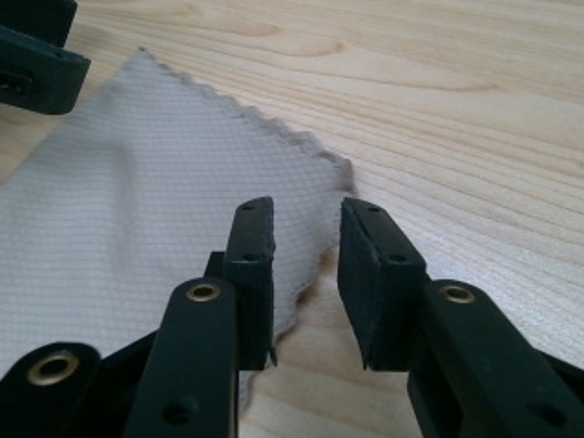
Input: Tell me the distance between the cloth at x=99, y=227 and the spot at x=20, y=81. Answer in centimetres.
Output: 5.6 centimetres
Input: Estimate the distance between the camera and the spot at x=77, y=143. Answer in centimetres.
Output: 17.0 centimetres
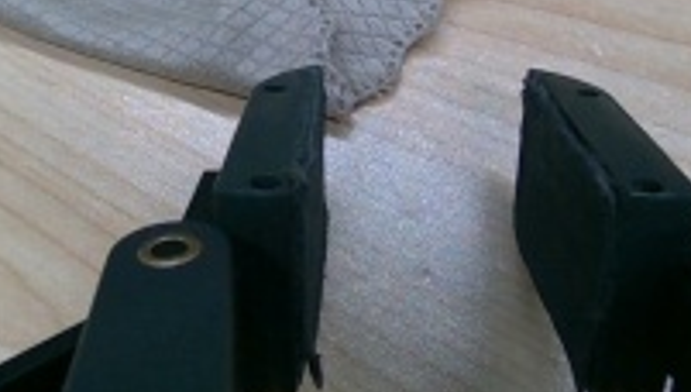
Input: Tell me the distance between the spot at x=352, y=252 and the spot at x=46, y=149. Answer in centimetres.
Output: 5.0 centimetres
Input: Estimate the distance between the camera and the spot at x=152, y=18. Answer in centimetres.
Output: 11.3 centimetres
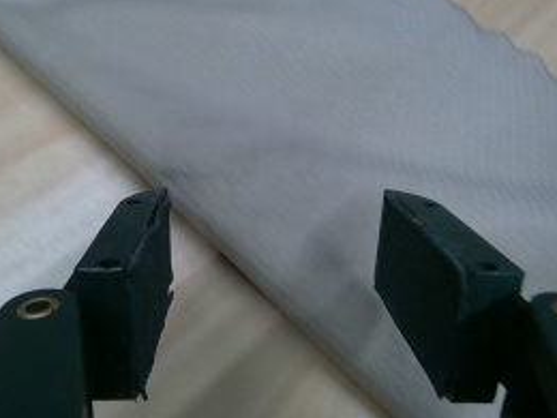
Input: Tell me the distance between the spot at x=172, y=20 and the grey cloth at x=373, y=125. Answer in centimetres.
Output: 7.3 centimetres
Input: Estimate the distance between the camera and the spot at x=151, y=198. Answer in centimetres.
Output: 9.2 centimetres
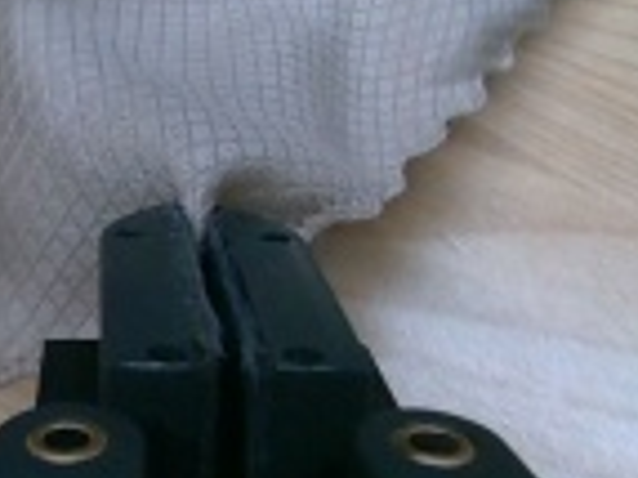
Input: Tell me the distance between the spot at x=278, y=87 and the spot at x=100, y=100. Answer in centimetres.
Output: 3.4 centimetres
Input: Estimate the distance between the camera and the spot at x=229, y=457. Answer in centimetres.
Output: 8.5 centimetres
